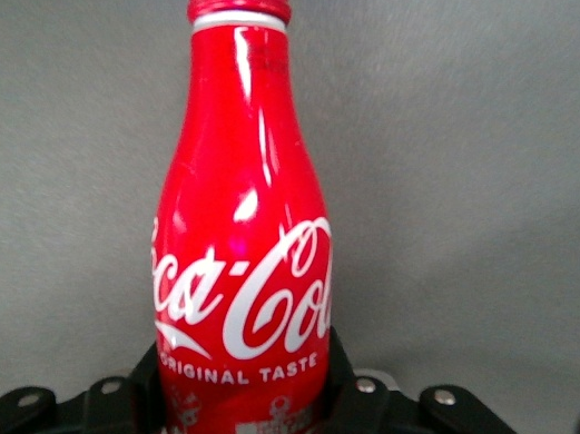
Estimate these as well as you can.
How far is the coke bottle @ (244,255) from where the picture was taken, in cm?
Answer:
It's 9.9 centimeters away.
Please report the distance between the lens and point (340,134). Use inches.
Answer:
That's 6.3 inches.
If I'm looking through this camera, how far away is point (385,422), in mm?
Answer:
Around 97 millimeters.
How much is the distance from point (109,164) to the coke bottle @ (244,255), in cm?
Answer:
It comes to 9.2 centimeters.
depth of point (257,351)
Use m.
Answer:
About 0.104 meters.
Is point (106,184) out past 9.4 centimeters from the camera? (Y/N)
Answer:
Y
